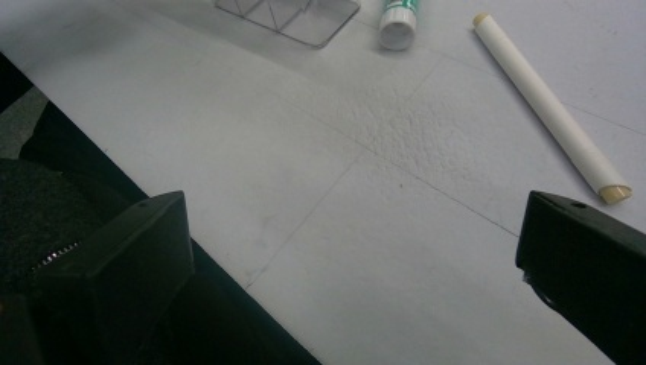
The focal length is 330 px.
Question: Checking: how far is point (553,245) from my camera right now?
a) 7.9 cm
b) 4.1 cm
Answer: a) 7.9 cm

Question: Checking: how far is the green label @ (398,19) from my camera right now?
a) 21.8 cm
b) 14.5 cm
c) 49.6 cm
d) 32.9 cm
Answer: a) 21.8 cm

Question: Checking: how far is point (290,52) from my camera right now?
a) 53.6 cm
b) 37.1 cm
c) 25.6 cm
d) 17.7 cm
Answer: c) 25.6 cm

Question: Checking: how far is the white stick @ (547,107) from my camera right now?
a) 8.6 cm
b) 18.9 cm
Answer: b) 18.9 cm

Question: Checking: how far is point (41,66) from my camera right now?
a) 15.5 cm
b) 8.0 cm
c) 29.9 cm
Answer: c) 29.9 cm

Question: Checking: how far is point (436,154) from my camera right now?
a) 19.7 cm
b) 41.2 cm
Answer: a) 19.7 cm

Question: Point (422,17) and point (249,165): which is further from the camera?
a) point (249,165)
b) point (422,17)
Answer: b) point (422,17)

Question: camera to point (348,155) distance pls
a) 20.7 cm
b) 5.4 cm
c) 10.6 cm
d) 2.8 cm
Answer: a) 20.7 cm

